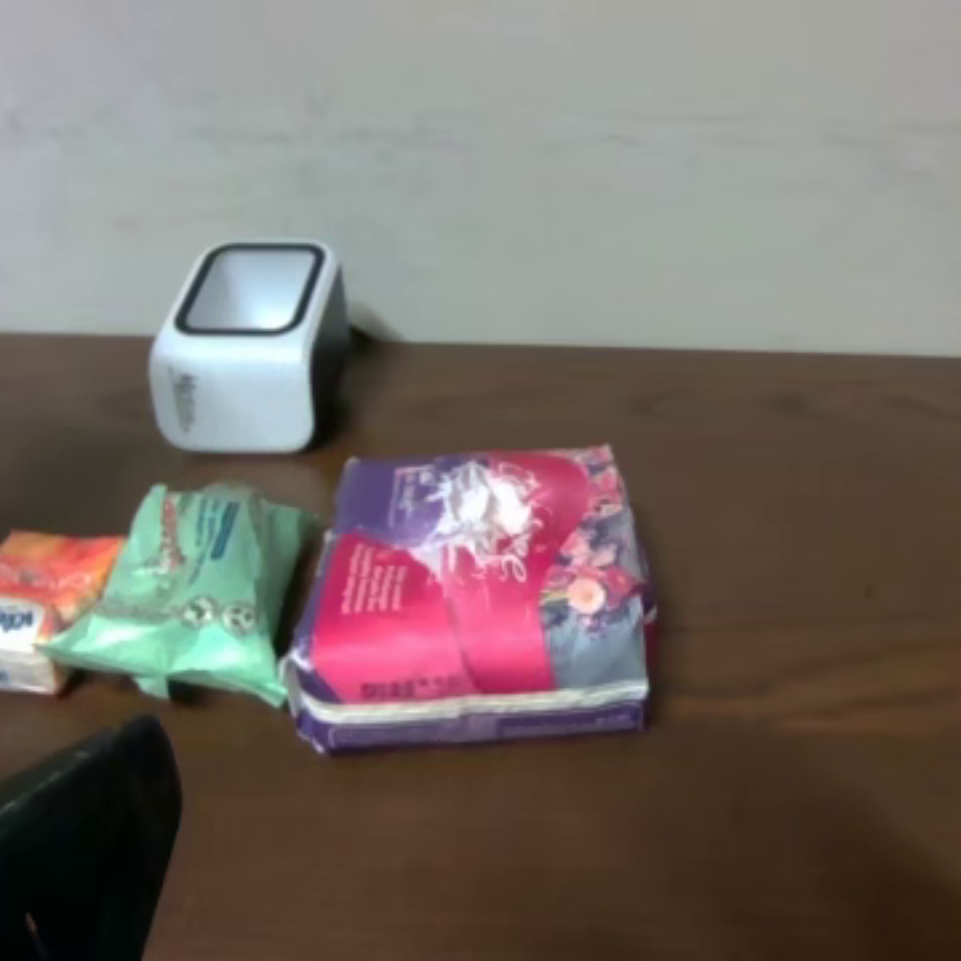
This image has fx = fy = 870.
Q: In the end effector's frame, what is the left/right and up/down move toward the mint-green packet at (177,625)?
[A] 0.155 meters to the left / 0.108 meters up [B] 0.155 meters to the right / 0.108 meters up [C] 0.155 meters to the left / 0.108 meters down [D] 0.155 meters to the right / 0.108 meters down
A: C
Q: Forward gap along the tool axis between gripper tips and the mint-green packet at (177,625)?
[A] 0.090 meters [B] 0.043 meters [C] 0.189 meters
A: C
